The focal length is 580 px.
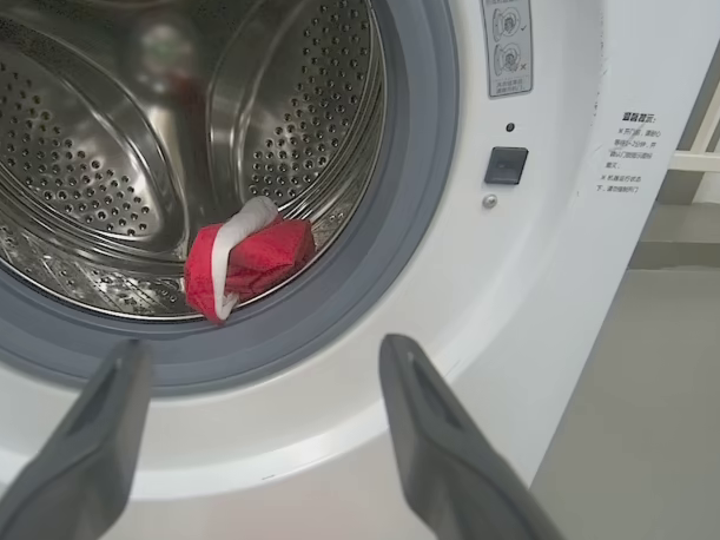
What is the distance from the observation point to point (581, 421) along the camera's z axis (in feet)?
3.054

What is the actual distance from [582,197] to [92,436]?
1.141ft

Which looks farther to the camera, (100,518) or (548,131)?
(548,131)

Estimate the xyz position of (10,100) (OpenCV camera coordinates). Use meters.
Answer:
(-0.383, -0.189, 0.587)

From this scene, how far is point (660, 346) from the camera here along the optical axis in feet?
3.899

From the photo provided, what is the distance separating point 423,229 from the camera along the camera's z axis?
1.205 ft

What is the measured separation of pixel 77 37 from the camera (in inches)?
22.63

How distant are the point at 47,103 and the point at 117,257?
7.77 inches

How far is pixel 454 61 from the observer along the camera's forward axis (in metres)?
0.325

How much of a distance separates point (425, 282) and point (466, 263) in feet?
0.092

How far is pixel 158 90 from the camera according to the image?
0.620 m

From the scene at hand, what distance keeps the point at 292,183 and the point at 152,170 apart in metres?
0.166

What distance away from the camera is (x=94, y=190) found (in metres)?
0.648

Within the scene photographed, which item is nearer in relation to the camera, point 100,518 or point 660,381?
point 100,518

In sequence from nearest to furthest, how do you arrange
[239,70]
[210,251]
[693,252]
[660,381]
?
[210,251], [239,70], [660,381], [693,252]

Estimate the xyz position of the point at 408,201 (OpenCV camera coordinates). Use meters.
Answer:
(0.028, -0.040, 0.356)

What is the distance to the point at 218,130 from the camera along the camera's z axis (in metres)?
0.646

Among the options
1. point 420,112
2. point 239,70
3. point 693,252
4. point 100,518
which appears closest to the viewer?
point 100,518

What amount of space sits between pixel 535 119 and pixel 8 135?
0.556 meters

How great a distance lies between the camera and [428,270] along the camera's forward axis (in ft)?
1.265

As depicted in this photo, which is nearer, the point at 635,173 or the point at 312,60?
the point at 635,173

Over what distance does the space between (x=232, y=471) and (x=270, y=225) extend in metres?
0.191

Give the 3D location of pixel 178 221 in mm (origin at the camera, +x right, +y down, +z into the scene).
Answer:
(-221, -60, 684)
